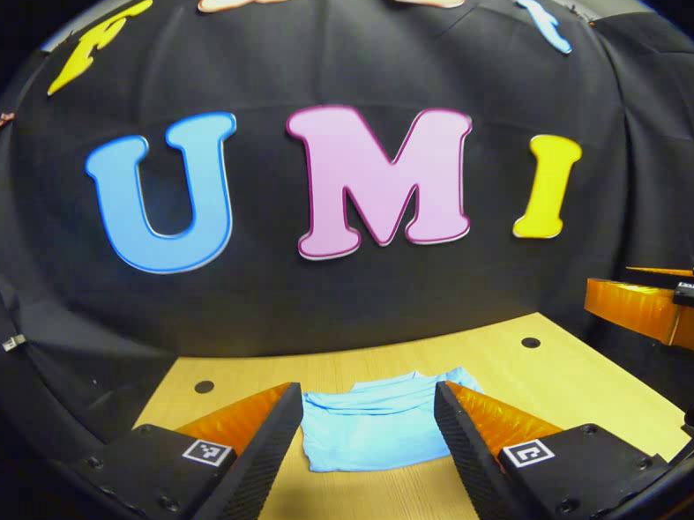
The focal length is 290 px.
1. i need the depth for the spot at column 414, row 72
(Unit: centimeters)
41.3 cm.
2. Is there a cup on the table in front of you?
No, there is no cup on the table.
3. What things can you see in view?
Folded blue cloth, wooden table, black backdrop, colorful letters, gripper fingers
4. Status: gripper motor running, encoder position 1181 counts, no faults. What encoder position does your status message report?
1181 counts
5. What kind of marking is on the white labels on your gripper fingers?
Black-and-white square marker patterns
